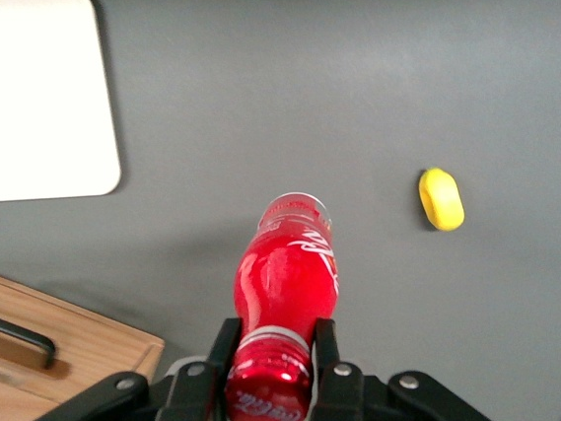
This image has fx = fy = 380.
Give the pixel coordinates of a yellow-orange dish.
I don't see the yellow-orange dish anywhere in the frame.
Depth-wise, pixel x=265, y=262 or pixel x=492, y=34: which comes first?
pixel x=265, y=262
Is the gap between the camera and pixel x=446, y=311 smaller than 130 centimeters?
yes
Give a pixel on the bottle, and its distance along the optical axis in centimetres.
x=285, y=280, 15.5 centimeters
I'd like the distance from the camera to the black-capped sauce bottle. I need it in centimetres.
I can't find the black-capped sauce bottle in this picture.
